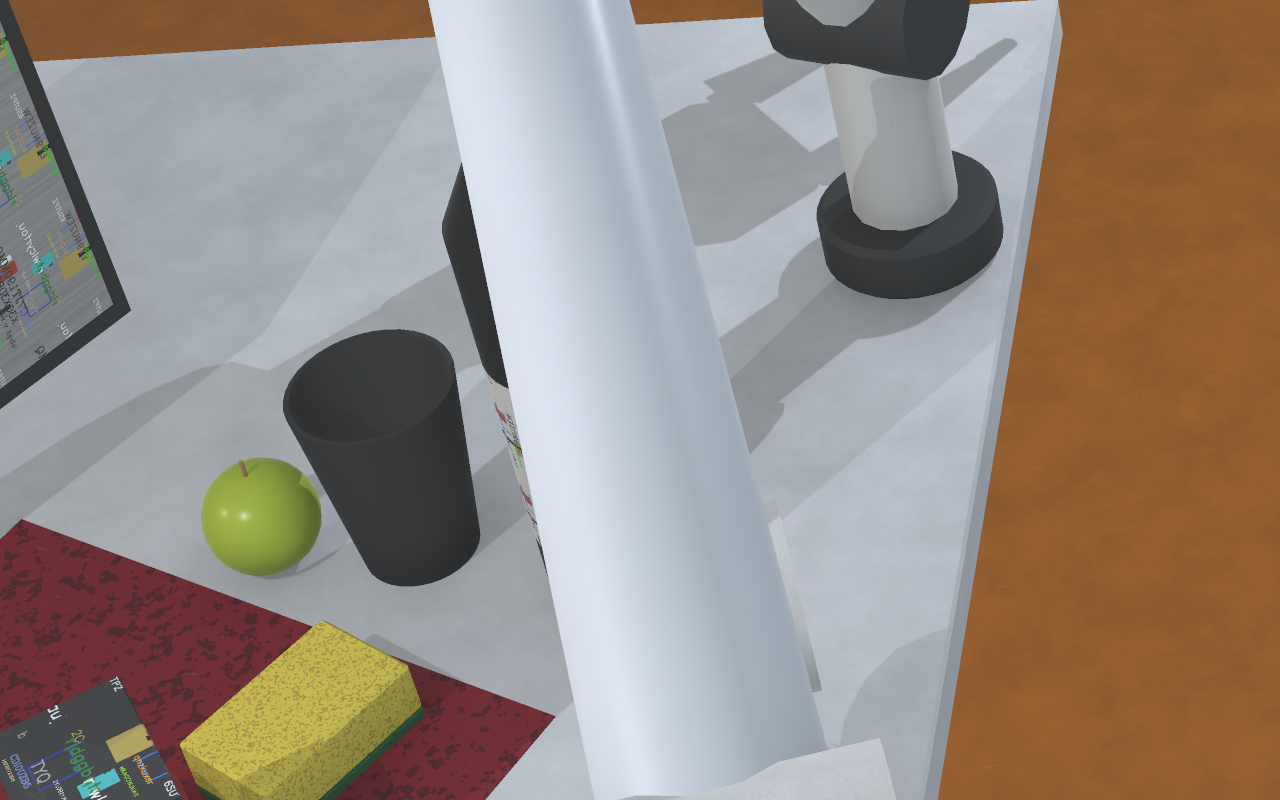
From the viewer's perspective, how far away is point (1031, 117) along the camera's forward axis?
1.867 m

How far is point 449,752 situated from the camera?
5.131ft

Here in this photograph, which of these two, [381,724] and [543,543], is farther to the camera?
[381,724]

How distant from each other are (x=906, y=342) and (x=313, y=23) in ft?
6.336

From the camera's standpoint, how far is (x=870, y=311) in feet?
5.773

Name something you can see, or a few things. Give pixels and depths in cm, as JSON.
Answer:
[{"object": "cup", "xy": [399, 472], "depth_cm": 160.1}]

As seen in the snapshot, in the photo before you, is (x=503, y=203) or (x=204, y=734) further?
(x=204, y=734)

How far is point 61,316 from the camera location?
1.690 metres

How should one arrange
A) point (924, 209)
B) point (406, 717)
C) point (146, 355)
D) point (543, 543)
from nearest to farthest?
point (543, 543)
point (406, 717)
point (924, 209)
point (146, 355)

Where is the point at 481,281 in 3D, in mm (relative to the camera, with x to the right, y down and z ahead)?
(-74, -55, 1478)

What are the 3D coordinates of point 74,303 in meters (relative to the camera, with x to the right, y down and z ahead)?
(-0.303, -0.052, 1.694)

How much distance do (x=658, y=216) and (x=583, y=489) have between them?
0.358 ft

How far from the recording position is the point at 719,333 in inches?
69.77

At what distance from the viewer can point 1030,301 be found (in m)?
2.924

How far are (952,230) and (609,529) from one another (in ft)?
2.840

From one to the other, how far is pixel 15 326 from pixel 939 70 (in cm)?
50.9

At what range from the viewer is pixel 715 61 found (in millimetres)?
1979

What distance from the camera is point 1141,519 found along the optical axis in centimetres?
267.5
